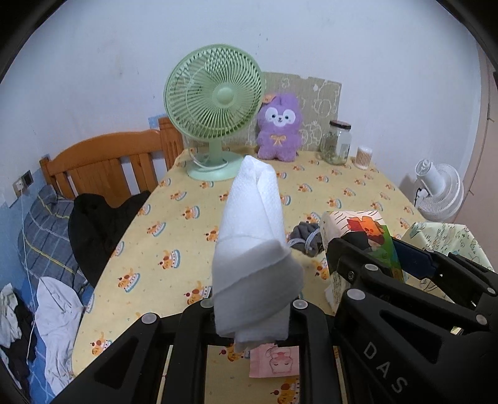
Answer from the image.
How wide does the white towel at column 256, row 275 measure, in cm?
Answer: 2.6 centimetres
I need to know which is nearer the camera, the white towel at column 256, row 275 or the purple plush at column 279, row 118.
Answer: The white towel
